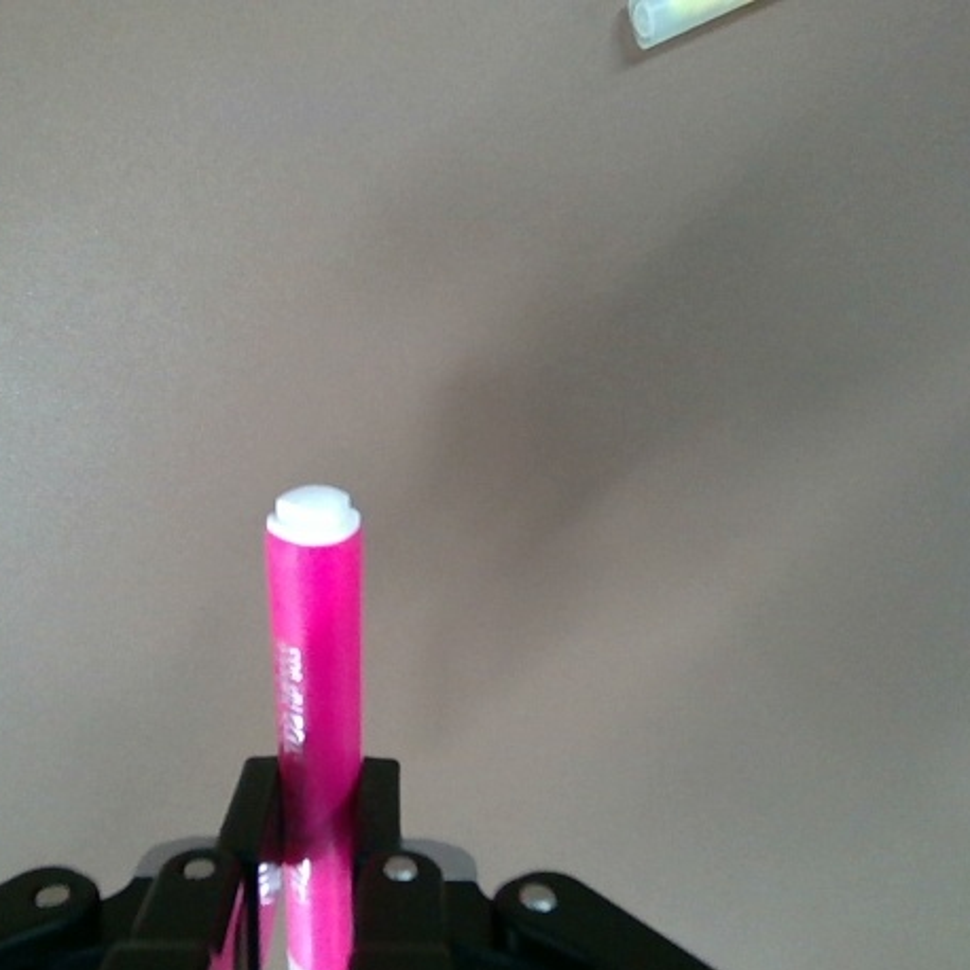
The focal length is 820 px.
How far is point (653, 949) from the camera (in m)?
0.100
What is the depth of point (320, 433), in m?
0.276
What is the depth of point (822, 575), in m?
0.302
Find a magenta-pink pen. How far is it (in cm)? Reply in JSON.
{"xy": [316, 524], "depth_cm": 12.2}
